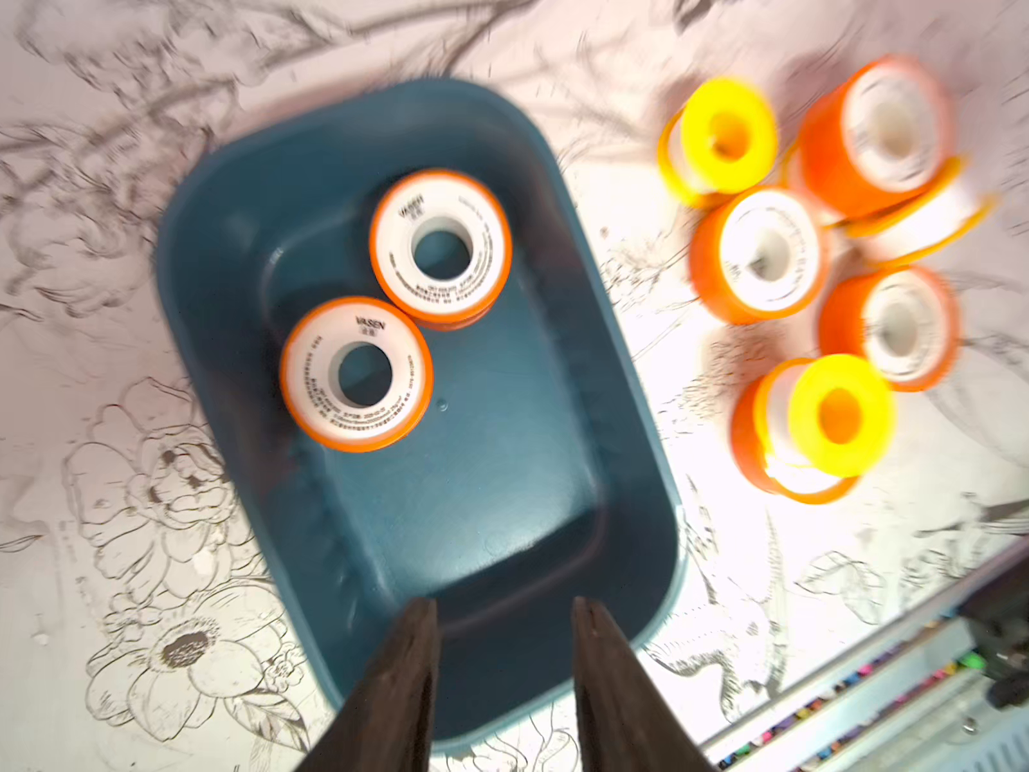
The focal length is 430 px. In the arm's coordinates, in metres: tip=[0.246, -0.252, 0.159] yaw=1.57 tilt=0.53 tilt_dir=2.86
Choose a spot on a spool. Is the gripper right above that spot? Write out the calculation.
Spool: at (354, 427)
Where the gripper would land: (465, 486)
Error right in the image: about -0.054 m
Error up in the image: about 0.033 m
Image right, in the arm's axes = (cos(yaw), sin(yaw)) = (cos(1.57), sin(1.57)) = (0.001, 1.000)
Image up, in the arm's axes = (-sin(yaw), cos(yaw)) = (-1.000, 0.001)
Move = error right * image right + error up * image up = -0.054 * (0.001, 1.000) + 0.033 * (-1.000, 0.001) = (-0.033, -0.054) m
Target = tip + move = (0.246, -0.252) + (-0.033, -0.054) = (0.213, -0.306) m
Length of the move = sqrt((-0.033)^2 + (-0.054)^2) = 0.063 m
Lined up (within 0.02 m)? 0.063 >= 0.02, so no
